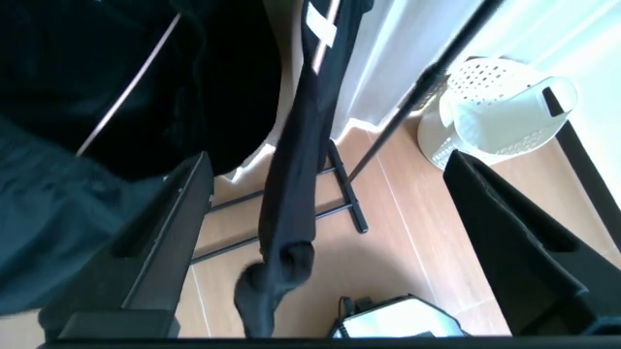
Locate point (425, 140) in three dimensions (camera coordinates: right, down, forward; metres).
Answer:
(0.495, -0.146, 1.324)

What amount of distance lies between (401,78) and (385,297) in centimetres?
81.5

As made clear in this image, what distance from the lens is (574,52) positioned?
1239 mm

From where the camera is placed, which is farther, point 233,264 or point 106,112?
point 233,264

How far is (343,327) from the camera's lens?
96.8cm

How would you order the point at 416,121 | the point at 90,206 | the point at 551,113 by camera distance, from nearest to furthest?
the point at 90,206
the point at 551,113
the point at 416,121

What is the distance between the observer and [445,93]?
1.092 meters

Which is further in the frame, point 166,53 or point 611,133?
point 611,133

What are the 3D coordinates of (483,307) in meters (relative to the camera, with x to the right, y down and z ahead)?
(0.693, 0.526, 1.230)

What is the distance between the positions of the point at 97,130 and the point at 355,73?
72.3 cm

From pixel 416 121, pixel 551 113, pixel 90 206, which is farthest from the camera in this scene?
pixel 416 121

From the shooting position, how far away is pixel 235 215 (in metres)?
1.281

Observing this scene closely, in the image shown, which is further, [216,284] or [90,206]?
[216,284]

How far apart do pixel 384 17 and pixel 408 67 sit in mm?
298

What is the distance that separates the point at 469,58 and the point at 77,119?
1.268 m

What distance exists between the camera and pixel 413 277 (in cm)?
125.0

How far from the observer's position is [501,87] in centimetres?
130.9

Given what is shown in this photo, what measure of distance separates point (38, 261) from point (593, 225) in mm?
1847

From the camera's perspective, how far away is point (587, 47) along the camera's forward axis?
120.7 cm

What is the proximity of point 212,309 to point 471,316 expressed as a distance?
99.6 cm

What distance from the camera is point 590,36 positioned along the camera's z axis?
3.747 ft

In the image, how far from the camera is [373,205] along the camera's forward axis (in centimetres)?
133.7

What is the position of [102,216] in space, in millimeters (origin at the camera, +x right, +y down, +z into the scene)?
(-189, 39, 288)
